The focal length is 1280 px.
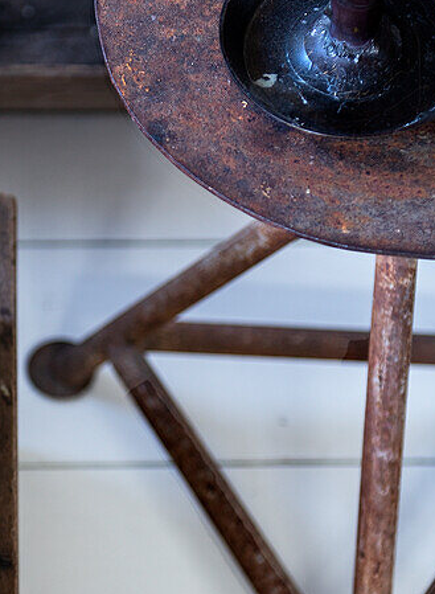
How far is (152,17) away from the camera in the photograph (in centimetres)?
102

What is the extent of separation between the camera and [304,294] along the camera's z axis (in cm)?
174

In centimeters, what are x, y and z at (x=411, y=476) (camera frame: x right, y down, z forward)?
(24, 22, 162)

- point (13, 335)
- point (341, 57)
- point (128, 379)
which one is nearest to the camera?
point (341, 57)

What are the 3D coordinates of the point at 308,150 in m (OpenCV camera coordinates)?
(0.07, -0.11, 0.97)

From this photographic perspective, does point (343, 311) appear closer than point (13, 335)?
No

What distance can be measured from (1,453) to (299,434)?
1.95 ft

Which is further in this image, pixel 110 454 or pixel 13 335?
pixel 110 454

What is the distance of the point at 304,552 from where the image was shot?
155 cm

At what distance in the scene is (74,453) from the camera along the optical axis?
1.59 metres

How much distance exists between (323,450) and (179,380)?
20 centimetres

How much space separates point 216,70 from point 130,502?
2.35ft

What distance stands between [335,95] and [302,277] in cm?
77

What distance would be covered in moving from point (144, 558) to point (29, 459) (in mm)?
191

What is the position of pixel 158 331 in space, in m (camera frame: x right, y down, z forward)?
(-0.07, 0.04, 1.50)

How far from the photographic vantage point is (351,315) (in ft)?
5.68

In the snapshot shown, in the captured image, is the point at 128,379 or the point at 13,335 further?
the point at 128,379

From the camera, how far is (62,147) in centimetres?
181

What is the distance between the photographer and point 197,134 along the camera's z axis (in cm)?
97

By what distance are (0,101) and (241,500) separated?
58 centimetres

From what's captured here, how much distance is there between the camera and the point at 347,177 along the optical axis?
958 millimetres

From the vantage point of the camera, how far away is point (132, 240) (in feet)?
5.75

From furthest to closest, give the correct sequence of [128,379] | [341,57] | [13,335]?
[128,379], [13,335], [341,57]
